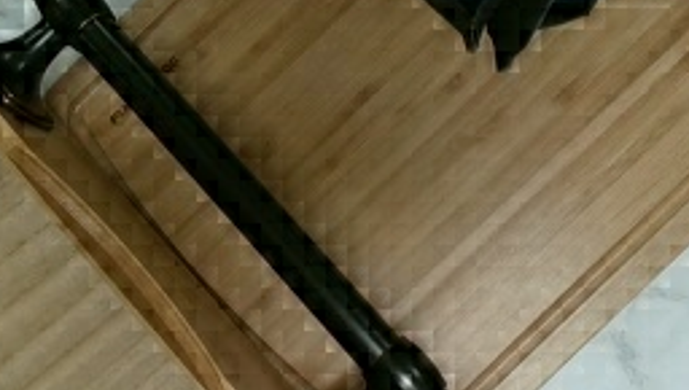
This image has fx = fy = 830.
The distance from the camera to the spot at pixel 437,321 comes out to 426 mm.
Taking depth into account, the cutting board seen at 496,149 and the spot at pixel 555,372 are 117 mm apart.
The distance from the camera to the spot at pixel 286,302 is 430 mm.
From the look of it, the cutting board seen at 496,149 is 434 mm from the camera.
